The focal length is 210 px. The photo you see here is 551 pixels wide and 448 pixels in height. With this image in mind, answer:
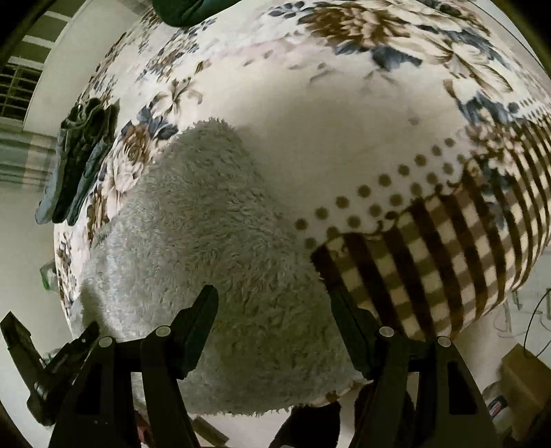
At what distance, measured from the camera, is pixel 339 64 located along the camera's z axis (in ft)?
0.577

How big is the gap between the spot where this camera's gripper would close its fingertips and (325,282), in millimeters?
63

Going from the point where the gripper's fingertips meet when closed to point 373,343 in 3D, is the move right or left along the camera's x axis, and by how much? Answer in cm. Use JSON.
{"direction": "right", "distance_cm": 3.6}

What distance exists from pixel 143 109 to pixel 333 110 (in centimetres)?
35.6

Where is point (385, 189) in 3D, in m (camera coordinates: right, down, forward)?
(0.094, -0.037, 0.159)

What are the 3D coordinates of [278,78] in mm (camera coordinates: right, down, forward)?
(5, -181, 200)

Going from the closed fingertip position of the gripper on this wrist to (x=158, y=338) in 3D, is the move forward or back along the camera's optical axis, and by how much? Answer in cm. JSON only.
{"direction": "back", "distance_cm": 6.5}

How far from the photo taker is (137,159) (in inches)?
11.22

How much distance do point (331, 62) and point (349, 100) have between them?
65 mm

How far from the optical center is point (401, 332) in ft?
0.479

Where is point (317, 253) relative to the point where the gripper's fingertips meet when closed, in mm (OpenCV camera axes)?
(36, -19, 49)

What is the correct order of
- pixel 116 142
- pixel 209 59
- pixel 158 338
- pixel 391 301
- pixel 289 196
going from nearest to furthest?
pixel 158 338, pixel 391 301, pixel 289 196, pixel 209 59, pixel 116 142

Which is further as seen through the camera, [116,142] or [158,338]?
[116,142]

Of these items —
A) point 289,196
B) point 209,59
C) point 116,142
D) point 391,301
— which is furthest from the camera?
point 116,142

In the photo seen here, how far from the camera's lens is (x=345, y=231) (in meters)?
0.170

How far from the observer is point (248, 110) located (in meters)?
0.211

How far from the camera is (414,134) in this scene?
14.9 cm

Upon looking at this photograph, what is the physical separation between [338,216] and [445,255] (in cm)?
10.4

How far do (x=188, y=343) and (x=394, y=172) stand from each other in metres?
0.188

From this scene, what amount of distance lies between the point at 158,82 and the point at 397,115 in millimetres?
417

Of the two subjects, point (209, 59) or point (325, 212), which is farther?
point (209, 59)

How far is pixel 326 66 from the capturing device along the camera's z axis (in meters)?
0.181

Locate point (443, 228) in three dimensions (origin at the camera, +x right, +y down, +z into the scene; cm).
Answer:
(14.3, -0.4, 13.8)

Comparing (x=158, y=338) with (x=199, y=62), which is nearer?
(x=158, y=338)

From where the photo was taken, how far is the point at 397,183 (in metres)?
0.155

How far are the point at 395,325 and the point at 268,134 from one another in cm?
21.8

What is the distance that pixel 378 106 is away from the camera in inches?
6.36
